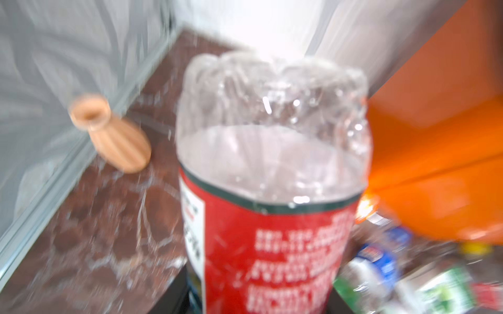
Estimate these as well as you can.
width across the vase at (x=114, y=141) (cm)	5.3
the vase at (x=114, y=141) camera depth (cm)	22.9
